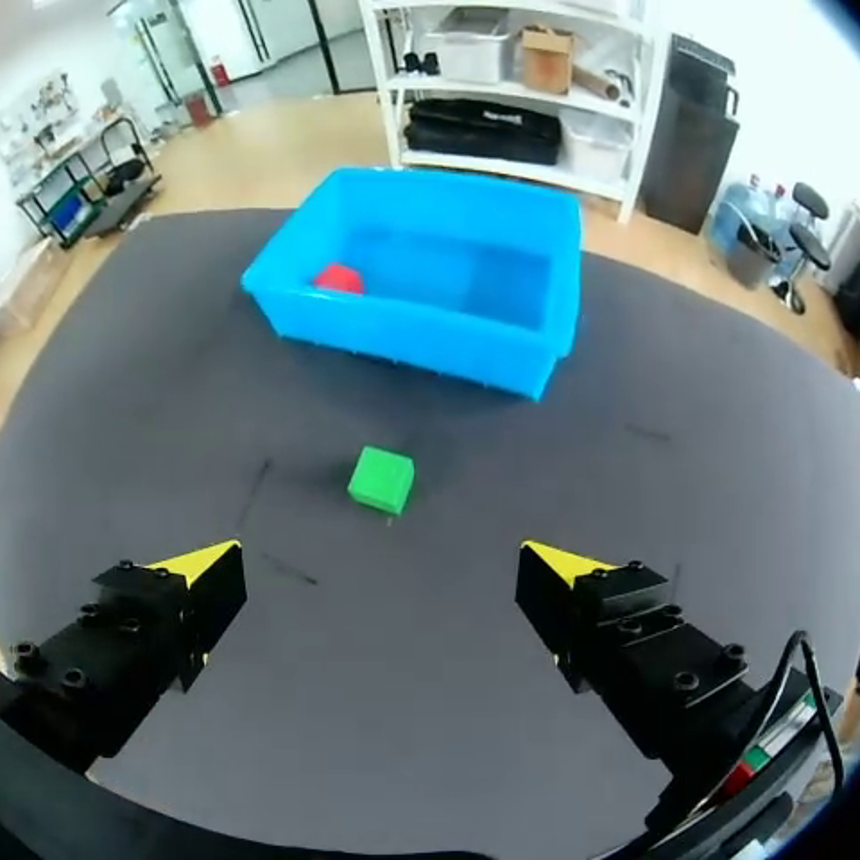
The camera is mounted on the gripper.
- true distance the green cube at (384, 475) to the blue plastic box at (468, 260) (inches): 8.5
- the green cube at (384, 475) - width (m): 0.032
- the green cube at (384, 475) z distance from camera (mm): 219
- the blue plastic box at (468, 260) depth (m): 0.319
